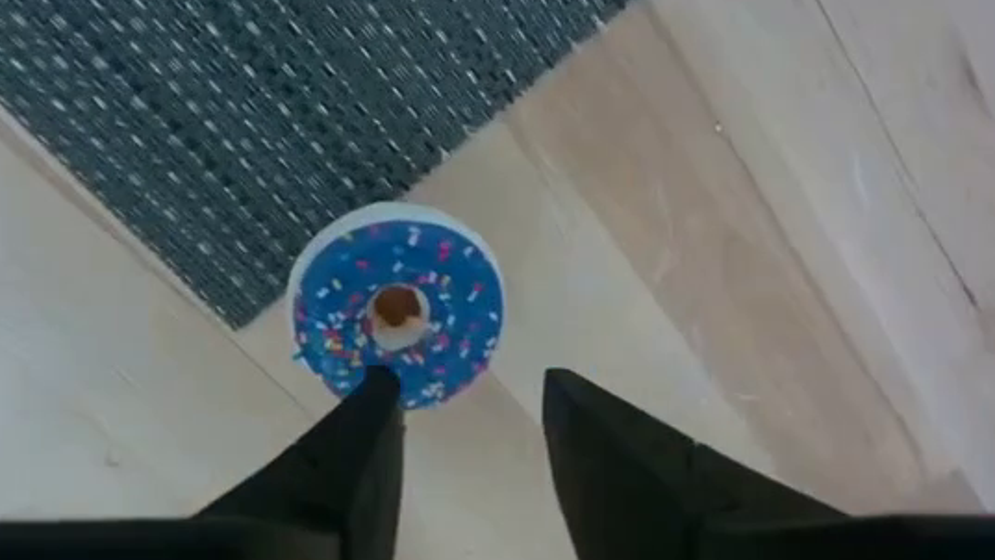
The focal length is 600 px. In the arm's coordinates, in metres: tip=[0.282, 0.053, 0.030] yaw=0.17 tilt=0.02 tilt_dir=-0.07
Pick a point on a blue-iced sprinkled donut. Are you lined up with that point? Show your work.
Blue-iced sprinkled donut: at (417, 254)
Where the gripper would land: (464, 345)
Error right in the picture ≈ -0.010 m
Error up in the picture ≈ 0.020 m
Picture right, in the arm's axes = (cos(yaw), sin(yaw)) = (cos(0.17), sin(0.17)) = (0.986, 0.169)
Picture up, in the arm's axes = (-sin(yaw), cos(yaw)) = (-0.169, 0.986)
Move = error right × picture right + error up × picture up = -0.010 × (0.986, 0.169) + 0.020 × (-0.169, 0.986) = (-0.013, 0.018) m
Goal = tip + move = (0.282, 0.053) + (-0.013, 0.018) = (0.269, 0.071) m
Distance to move = √((-0.013)² + 0.018²) = 0.022 m
Lined up (within 0.02 m)? 0.022 ≥ 0.02, so no
